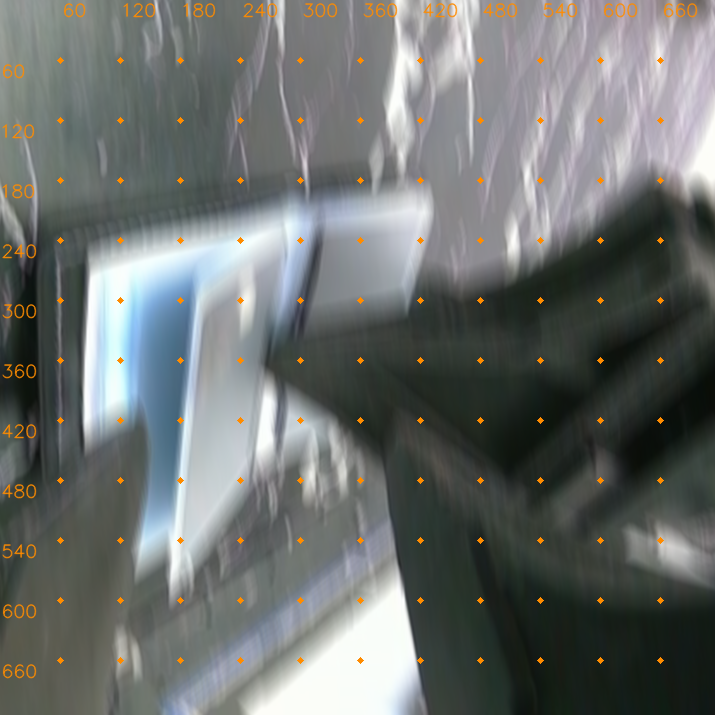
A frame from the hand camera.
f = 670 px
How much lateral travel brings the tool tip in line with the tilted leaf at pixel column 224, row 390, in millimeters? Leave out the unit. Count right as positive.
-11
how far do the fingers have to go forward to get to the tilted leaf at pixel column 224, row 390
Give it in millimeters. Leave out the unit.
28
